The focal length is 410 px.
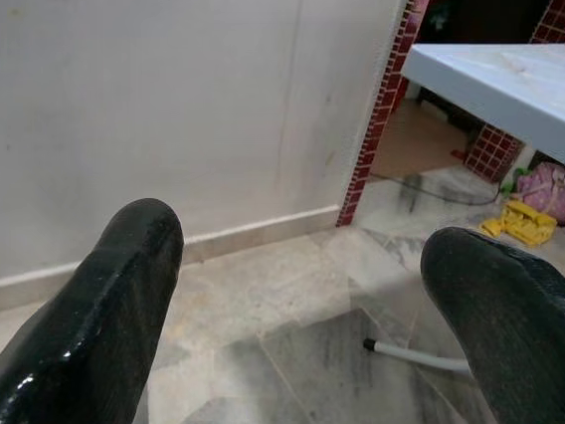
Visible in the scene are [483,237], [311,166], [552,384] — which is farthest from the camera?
[311,166]

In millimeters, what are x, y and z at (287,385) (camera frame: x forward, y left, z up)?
(903, -12, -389)

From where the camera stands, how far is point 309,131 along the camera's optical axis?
3.548ft

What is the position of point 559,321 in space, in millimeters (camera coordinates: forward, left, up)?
(63, -43, -17)

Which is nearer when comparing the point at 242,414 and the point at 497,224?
the point at 242,414

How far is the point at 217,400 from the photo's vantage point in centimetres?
85.6

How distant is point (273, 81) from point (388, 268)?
674mm

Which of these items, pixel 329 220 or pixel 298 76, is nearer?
pixel 298 76

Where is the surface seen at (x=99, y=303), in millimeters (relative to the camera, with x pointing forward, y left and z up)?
(62, 28, -14)

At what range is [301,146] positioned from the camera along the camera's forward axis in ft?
3.615

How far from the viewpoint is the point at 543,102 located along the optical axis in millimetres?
468

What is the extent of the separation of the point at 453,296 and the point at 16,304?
1.078 meters

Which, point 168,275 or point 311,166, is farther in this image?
point 311,166

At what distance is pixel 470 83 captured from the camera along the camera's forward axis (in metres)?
0.508

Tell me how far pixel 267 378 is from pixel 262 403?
5.6 cm

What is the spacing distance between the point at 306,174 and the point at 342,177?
0.481 feet

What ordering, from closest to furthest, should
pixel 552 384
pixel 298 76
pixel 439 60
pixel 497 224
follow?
pixel 552 384 → pixel 439 60 → pixel 298 76 → pixel 497 224

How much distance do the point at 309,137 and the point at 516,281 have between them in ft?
3.425

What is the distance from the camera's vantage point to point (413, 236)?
4.602 ft

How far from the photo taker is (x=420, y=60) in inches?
22.03

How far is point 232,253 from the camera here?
3.914 feet

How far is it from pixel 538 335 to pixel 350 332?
40.18 inches

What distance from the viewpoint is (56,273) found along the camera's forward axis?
93.7cm
